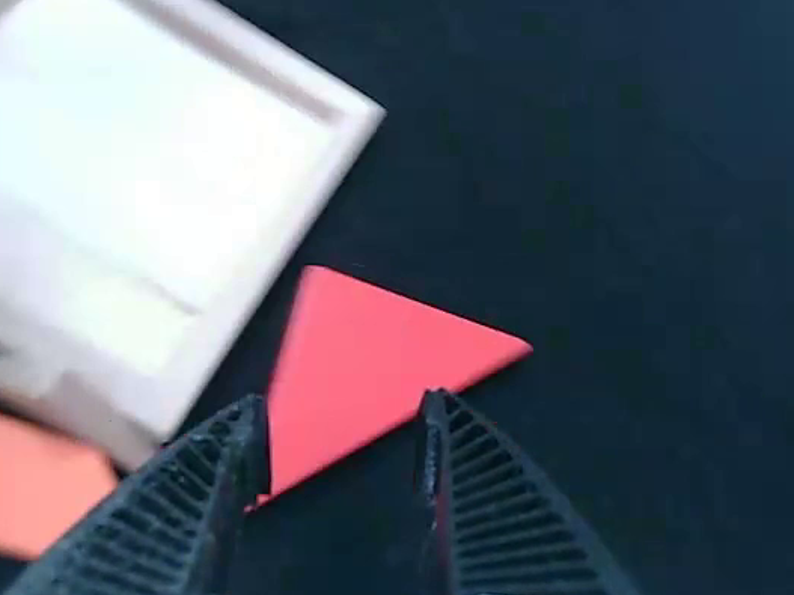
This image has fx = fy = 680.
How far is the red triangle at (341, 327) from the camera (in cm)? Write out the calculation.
True size ≈ 4.9 cm
Edges: (307, 266), (397, 427)
Apparent size = sqrt((397 - 307)^2 + (427 - 266)^2) = 184 px
Depth = focal length * true size / apparent size = 680 * 4.9 / 184 = 18.1 cm
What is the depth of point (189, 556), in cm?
9.2
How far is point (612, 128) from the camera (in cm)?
24.7
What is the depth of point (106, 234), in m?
0.179
